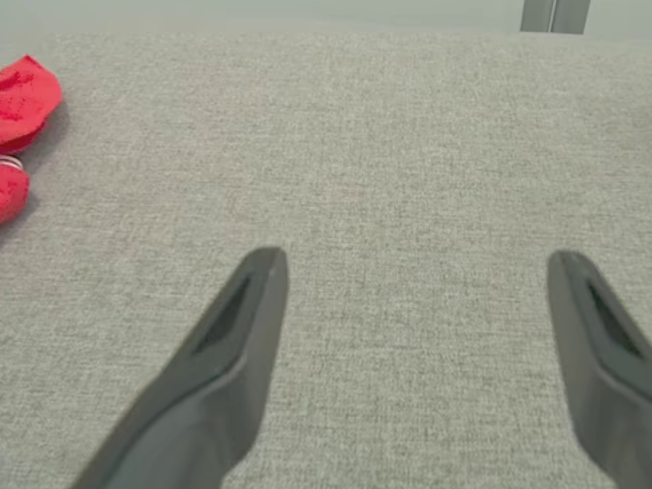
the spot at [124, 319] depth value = 21.9 centimeters
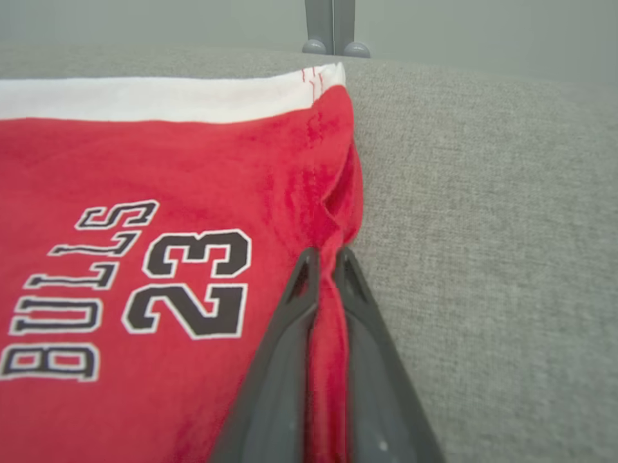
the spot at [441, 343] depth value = 8.0 centimeters
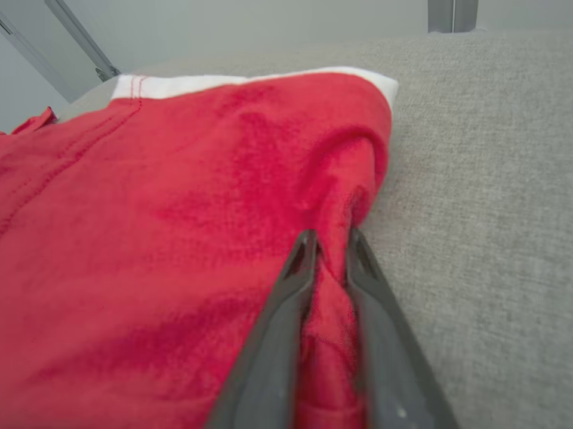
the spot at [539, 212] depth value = 8.7 centimeters
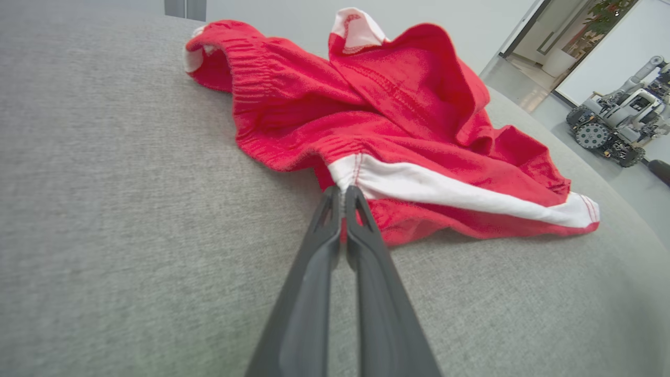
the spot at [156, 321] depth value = 8.2 centimeters
